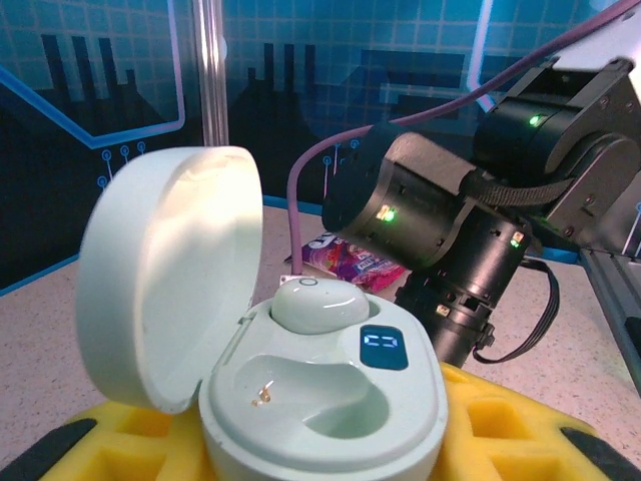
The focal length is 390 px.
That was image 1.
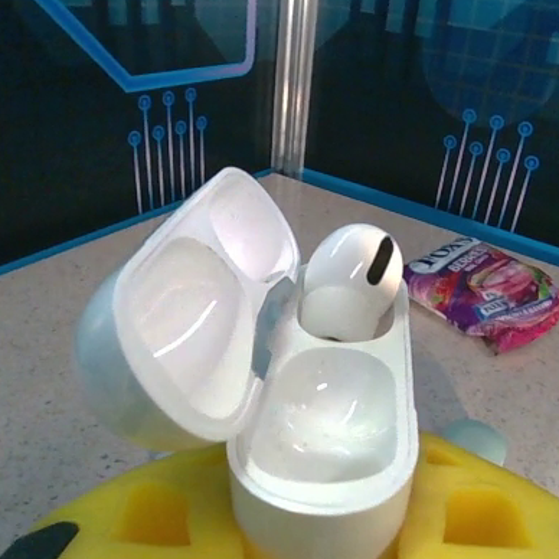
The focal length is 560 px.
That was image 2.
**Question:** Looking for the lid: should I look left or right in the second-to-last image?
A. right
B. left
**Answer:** B

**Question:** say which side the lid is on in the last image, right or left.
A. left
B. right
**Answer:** A

